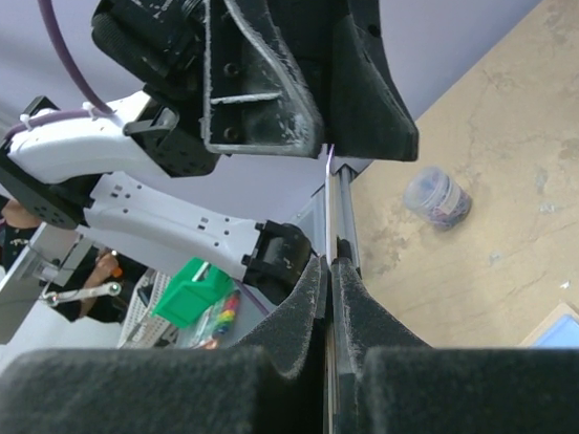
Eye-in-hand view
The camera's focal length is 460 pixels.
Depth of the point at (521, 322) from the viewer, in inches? 14.8 in.
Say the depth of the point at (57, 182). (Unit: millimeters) 499 mm.
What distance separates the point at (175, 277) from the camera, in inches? 43.5 in.
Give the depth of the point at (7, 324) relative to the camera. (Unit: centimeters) 129.8 cm.
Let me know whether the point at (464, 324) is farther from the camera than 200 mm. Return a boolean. True
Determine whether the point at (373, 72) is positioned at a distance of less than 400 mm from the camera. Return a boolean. True
